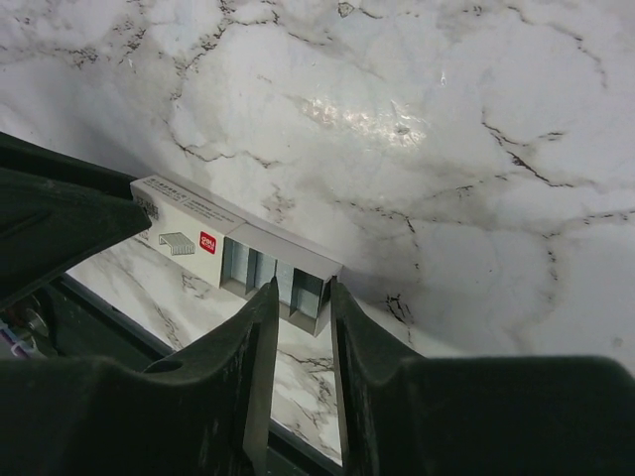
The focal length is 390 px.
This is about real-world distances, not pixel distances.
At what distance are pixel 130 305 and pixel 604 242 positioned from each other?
0.858 ft

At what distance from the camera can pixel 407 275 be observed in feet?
0.457

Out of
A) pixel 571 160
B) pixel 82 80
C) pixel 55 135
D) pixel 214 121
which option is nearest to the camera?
pixel 571 160

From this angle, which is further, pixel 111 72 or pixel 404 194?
pixel 111 72

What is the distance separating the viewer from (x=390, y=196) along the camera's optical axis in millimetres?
129

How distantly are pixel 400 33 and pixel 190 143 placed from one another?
3.86 inches

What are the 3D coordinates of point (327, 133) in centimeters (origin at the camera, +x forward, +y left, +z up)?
(13.0, -0.3, 3.6)

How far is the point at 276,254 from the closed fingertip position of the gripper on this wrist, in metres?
0.018

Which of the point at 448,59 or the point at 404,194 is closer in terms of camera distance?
the point at 448,59

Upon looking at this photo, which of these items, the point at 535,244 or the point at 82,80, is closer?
the point at 535,244

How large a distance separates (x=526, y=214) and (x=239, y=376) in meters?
0.088

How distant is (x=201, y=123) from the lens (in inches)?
6.17

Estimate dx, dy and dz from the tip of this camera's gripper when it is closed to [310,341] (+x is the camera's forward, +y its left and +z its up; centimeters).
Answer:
(3.3, -0.1, -2.8)

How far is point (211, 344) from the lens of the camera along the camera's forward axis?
89 millimetres

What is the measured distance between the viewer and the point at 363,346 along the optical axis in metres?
0.086

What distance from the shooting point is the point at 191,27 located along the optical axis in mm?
139

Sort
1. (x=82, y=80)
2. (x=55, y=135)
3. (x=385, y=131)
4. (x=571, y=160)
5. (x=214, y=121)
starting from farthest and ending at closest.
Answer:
(x=55, y=135), (x=82, y=80), (x=214, y=121), (x=385, y=131), (x=571, y=160)

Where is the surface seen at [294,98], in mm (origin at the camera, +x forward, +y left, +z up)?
(131, 9, 48)

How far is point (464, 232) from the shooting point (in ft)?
0.399

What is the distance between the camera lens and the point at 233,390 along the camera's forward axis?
73 mm

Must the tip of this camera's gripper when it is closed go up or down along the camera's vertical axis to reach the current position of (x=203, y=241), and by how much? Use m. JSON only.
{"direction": "up", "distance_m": 0.019}

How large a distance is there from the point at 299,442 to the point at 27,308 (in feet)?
0.931

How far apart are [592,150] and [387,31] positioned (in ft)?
0.203

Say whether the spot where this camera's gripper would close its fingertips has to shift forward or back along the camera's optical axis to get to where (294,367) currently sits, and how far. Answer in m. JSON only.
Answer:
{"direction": "forward", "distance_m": 0.049}

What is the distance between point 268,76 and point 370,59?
0.124ft

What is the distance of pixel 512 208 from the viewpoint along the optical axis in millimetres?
111

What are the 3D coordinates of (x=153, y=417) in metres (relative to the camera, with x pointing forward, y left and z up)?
(0.046, 0.020, -0.021)
